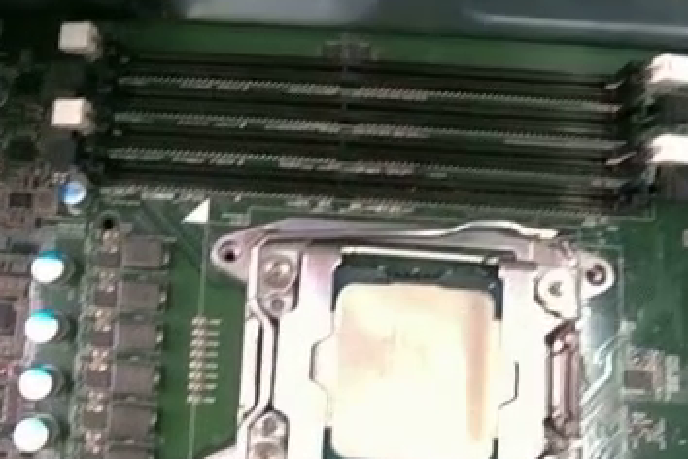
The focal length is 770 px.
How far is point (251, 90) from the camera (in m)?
0.203
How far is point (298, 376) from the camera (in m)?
0.188
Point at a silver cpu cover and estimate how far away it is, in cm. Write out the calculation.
Location: (414, 353)
Endpoints: (241, 373), (577, 377)
Apparent size = sqrt((577 - 241)**2 + (377 - 373)**2) = 336 px
True size ~ 8.2 cm
Depth = focal length * true size / apparent size = 770 * 8.2 / 336 = 18.8 cm
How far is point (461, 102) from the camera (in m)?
0.203
